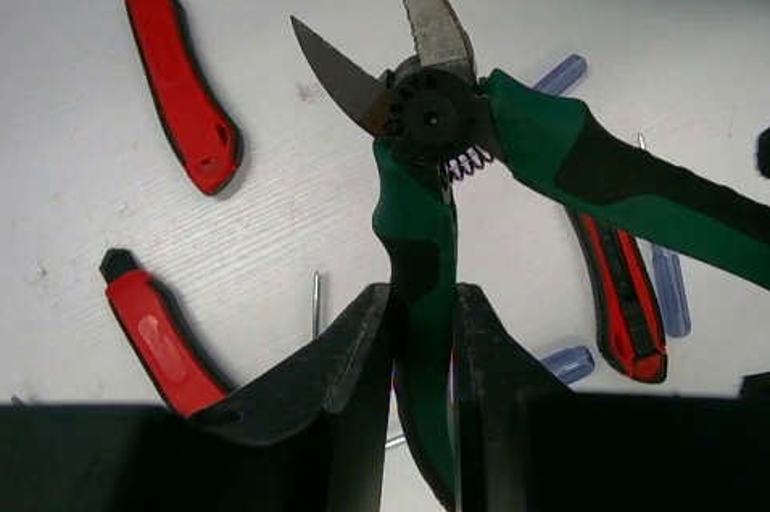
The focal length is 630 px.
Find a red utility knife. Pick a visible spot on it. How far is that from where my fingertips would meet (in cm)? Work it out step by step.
Where the fingertips would meet: at (419, 299), depth: about 14.9 cm
Red utility knife: at (203, 137), depth: about 36.5 cm
Forward = object depth - fingertip depth = 36.5 - 14.9 = 21.6 cm
Right of the fingertips: about -13.3 cm
Down from the fingertips: about -6.9 cm
Distance = sqrt(forward^2 + right^2 + down^2) = sqrt(21.6^2 + (-13.3)^2 + (-6.9)^2) = 26.3 cm
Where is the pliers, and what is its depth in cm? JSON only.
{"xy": [429, 108], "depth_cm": 11.0}
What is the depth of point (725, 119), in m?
0.405
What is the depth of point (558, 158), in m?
0.112
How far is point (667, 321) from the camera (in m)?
0.382
